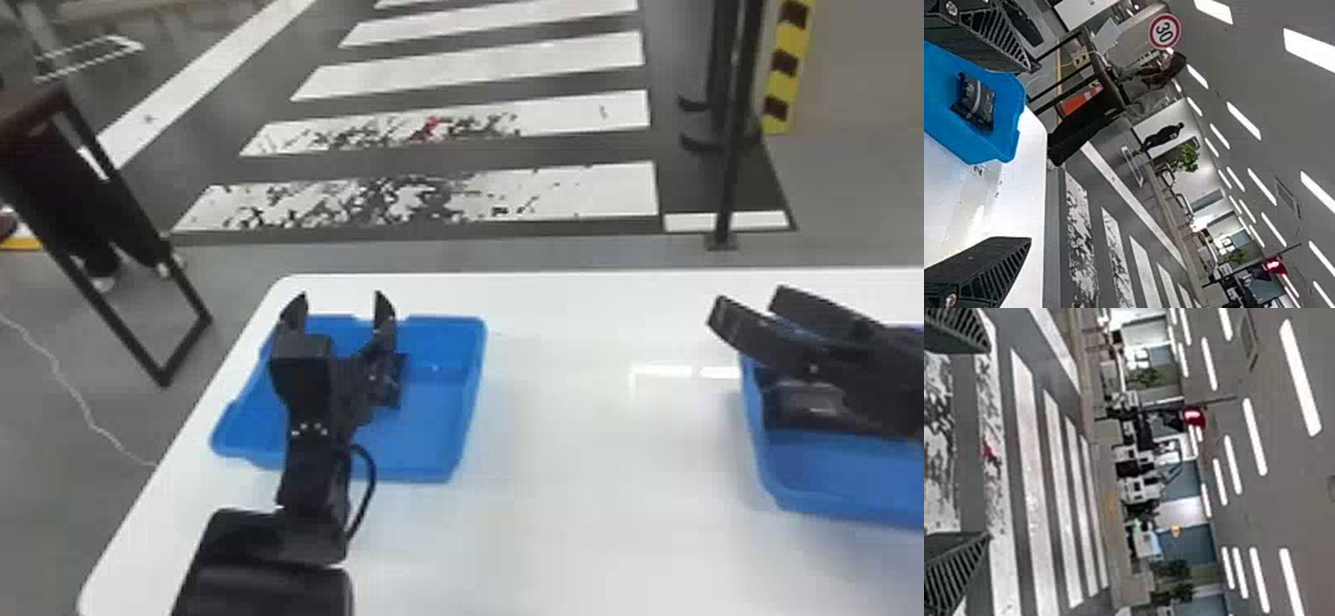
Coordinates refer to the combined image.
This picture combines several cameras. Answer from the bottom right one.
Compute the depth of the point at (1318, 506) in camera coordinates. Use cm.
458.0 centimeters

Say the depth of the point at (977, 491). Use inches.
93.2 inches

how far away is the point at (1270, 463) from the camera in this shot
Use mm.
6117 millimeters

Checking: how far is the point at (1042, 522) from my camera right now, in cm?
347.7 centimeters

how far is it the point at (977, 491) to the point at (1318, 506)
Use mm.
3687 millimeters

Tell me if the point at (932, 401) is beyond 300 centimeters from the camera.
No

